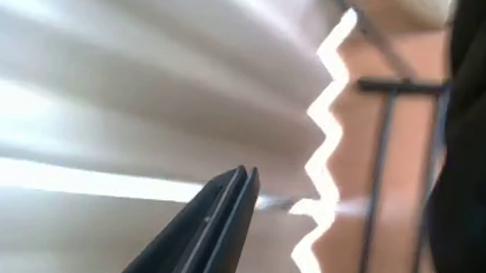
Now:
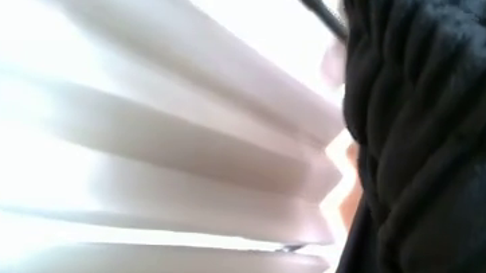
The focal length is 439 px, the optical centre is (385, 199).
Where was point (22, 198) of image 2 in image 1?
[4, 150]
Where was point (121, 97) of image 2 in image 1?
[96, 48]
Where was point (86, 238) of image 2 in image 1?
[73, 192]
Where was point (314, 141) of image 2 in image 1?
[295, 98]
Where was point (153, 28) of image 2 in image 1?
out of view
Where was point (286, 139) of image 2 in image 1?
[266, 95]
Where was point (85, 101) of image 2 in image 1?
[59, 51]
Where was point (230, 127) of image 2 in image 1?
[209, 81]
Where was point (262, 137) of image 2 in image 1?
[242, 93]
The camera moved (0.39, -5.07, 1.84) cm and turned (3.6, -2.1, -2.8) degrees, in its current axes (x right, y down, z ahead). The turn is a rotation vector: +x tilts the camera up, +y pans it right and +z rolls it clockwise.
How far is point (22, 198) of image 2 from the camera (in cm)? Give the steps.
Same point in image 1: (4, 150)
Lens distortion: too large to triangulate
Depth by eye ≈ 56.9 cm
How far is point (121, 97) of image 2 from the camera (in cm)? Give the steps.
Same point in image 1: (96, 48)
Lens distortion: too large to triangulate
Depth by eye ≈ 67.0 cm
